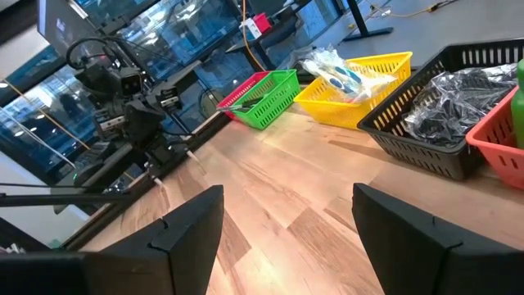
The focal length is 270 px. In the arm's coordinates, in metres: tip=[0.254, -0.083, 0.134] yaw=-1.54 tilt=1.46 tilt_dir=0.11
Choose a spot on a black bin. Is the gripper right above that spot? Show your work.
Black bin: at (458, 93)
Spot straight below the gripper: below the picture
Gap right in the picture ≈ 0.145 m
Gap up in the picture ≈ 0.171 m
Picture right, in the arm's axes = (cos(yaw), sin(yaw)) = (cos(-1.54), sin(-1.54)) = (0.031, -1.000)
Picture up, in the arm's axes = (-sin(yaw), cos(yaw)) = (1.000, 0.031)
Move = gap right × picture right + gap up × picture up = 0.145 × (0.031, -1.000) + 0.171 × (1.000, 0.031) = (0.175, -0.140) m
Goal = tip + move = (0.254, -0.083) + (0.175, -0.140) = (0.429, -0.223) m
Distance to move = √(0.175² + (-0.140)²) = 0.224 m
Lined up (within 0.02 m)? 0.224 ≥ 0.02, so no
